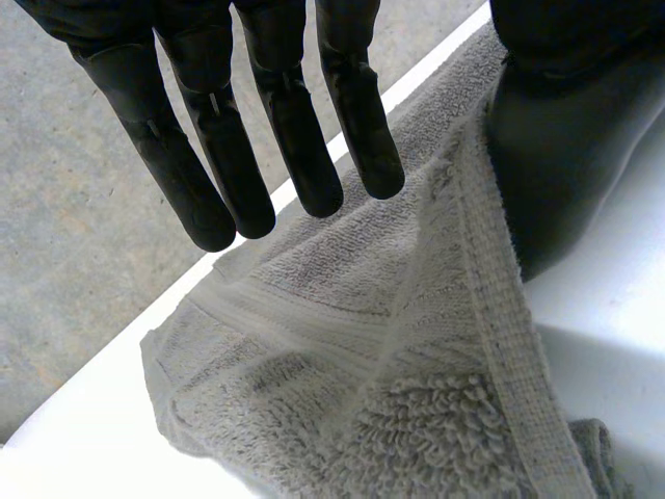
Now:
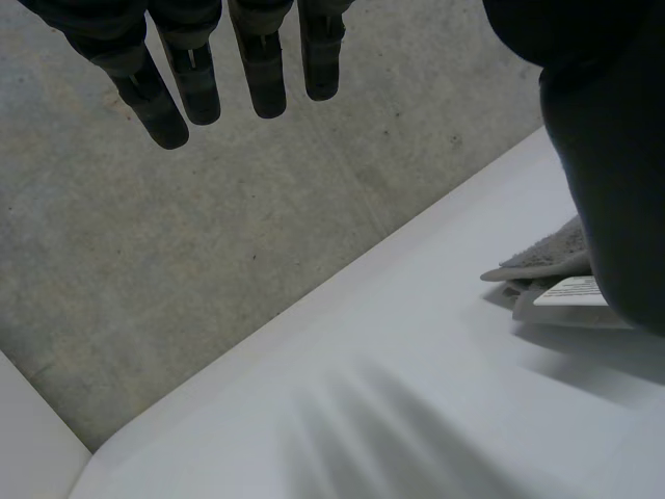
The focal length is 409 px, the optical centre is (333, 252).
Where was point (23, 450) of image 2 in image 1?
out of view
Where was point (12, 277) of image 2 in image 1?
out of view
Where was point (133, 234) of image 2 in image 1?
[6, 188]
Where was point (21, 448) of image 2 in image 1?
out of view
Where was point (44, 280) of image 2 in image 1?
out of view
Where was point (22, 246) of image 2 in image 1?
out of view
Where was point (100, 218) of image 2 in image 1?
out of view
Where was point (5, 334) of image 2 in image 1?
out of view
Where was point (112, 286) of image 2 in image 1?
out of view
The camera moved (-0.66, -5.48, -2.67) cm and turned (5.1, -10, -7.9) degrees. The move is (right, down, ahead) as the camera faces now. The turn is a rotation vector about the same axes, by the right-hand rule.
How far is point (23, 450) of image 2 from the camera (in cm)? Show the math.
Same point in image 1: out of view, so can't triangulate
Estimated depth ≈ 46.9 cm
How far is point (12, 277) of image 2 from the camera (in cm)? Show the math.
Same point in image 1: out of view, so can't triangulate
Estimated depth ≈ 56.4 cm
